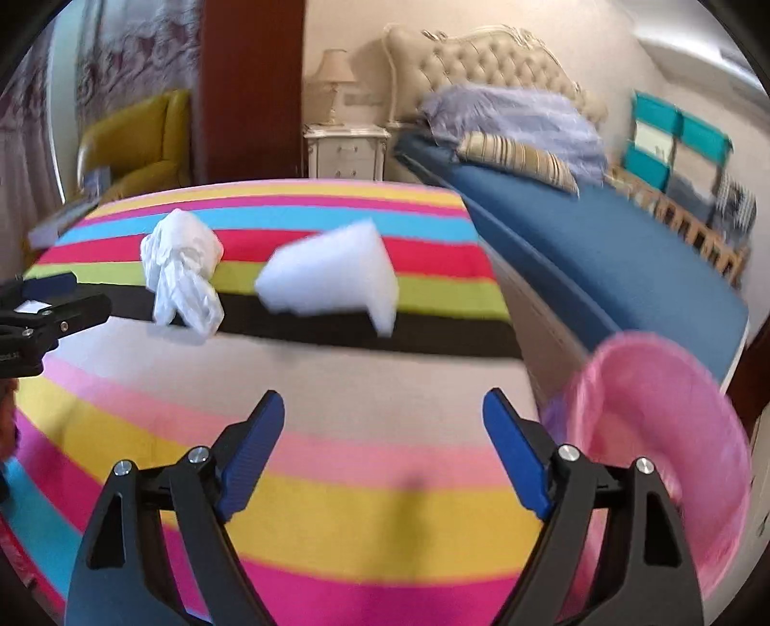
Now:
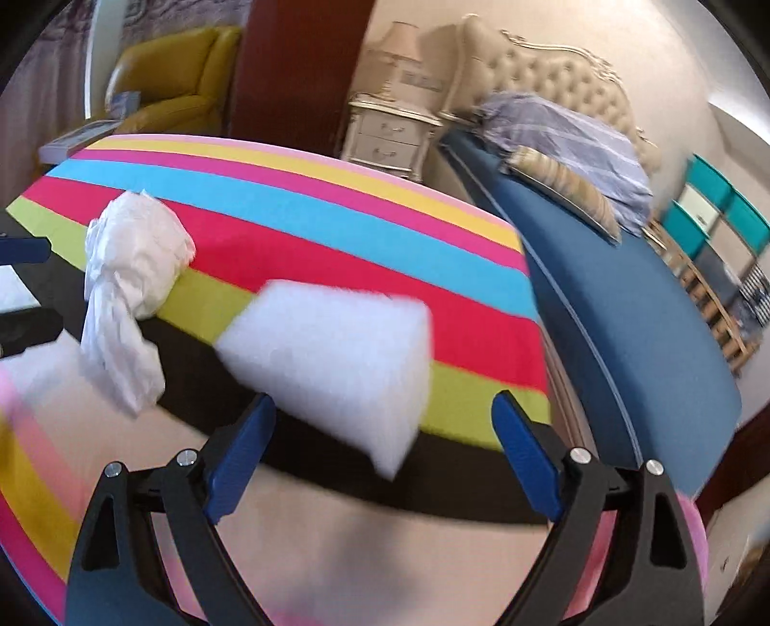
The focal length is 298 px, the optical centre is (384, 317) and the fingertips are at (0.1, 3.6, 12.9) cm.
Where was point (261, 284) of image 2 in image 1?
[271, 254]
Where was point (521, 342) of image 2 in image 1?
[467, 256]
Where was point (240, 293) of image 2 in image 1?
[259, 264]
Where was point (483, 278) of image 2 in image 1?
[432, 226]
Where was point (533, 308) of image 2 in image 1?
[476, 237]
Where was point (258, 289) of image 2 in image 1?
[270, 256]
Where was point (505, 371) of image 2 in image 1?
[454, 271]
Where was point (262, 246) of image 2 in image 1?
[267, 240]
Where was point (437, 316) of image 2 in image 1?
[397, 251]
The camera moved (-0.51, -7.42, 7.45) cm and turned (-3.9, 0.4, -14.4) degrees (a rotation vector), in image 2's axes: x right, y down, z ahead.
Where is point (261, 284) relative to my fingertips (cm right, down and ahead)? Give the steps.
Same point in image 1: (271, 254)
Lens distortion: small
Corrected for the turn = (271, 254) rotated by (3.9, -0.4, 14.4) degrees = (289, 205)
Shift in y = 205 − 284 = -79 px
Pixels from centre = 205 − 317 = -112 px
Depth = (focal length × move down − pixels from centre × move ahead) ÷ shift = (298 × (-7.42) − (-112) × 7.45) ÷ (-79) = (-2211.16 − (-834.4)) ÷ (-79) = -1376.76 ÷ (-79) = 17.4 cm
Right of the camera ≈ -7.8 cm
Down from the camera ≈ -2.0 cm
Offset = (right, down, depth) − fingertips = (-7.8, -2.0, 17.4) − (0.1, 3.6, 12.9) = (-7.9, -5.6, 4.5) cm
If I closed now, would that point be between the fingertips? no
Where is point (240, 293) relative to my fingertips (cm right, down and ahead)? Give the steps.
Same point in image 1: (259, 264)
Lens distortion: too large to triangulate
Depth by eye ≈ 16.7 cm
Right of the camera ≈ -8.8 cm
Down from the camera ≈ -1.4 cm
Offset = (right, down, depth) − fingertips = (-8.8, -1.4, 16.7) − (0.1, 3.6, 12.9) = (-8.9, -5.0, 3.8) cm
If I closed now, would that point be between the fingertips? no
